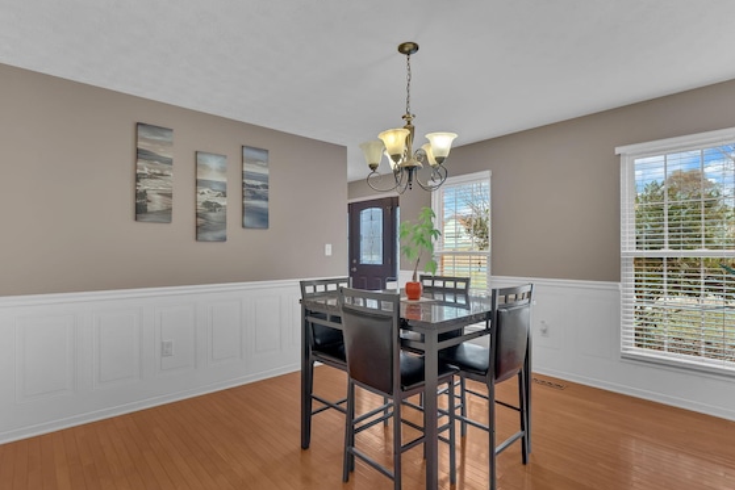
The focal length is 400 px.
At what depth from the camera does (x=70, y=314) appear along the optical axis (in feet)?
9.27

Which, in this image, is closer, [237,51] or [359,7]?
[359,7]

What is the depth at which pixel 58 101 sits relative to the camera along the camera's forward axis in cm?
281

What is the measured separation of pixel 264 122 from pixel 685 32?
126 inches

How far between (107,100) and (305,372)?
8.40 feet

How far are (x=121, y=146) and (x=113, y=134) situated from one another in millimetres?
98

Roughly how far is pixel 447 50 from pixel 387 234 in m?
3.57

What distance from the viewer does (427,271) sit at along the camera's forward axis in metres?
4.72

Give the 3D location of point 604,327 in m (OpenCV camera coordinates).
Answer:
(2.13, 0.75, 3.62)

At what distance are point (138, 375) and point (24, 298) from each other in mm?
970

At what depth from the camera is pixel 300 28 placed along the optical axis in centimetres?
225

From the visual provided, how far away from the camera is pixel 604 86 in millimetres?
3084

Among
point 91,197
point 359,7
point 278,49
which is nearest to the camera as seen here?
point 359,7

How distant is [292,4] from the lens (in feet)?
6.70

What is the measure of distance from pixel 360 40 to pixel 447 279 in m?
1.82

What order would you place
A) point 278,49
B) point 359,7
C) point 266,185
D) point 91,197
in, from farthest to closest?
point 266,185 > point 91,197 > point 278,49 > point 359,7

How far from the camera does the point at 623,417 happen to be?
3012 millimetres

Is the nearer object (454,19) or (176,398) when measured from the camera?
(454,19)

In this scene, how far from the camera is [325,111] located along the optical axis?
3.56 meters

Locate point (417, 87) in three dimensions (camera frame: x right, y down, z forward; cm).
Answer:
(38, -121, 308)

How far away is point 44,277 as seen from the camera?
108 inches

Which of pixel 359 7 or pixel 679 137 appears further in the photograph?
pixel 679 137

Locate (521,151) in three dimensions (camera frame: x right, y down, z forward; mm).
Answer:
(1615, -982, 4233)
